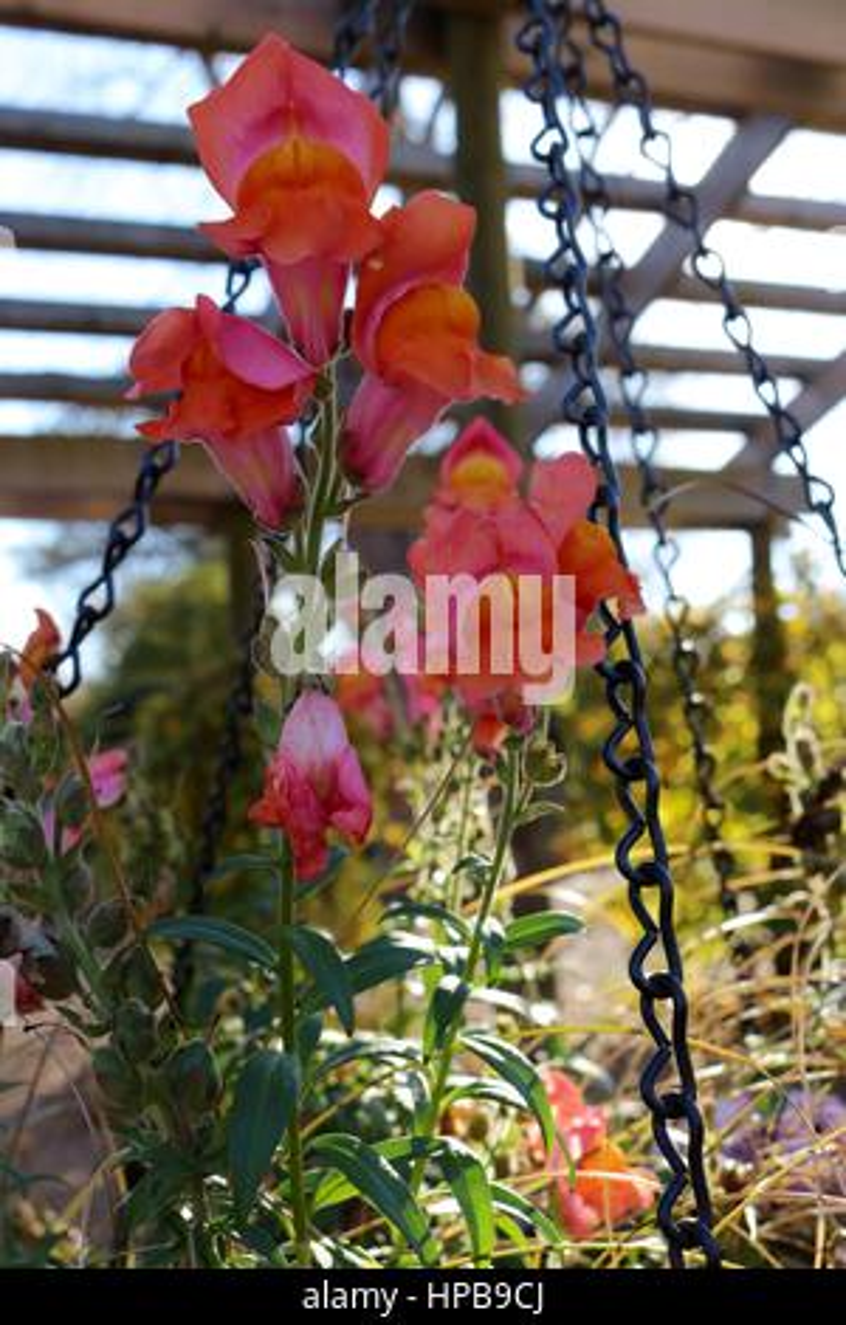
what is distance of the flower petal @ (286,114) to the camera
About 441 mm.

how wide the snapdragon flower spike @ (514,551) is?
About 39 mm.

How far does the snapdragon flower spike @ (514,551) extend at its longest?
About 59 mm.

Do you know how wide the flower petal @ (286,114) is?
About 34 mm.

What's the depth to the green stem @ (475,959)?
About 488 mm.

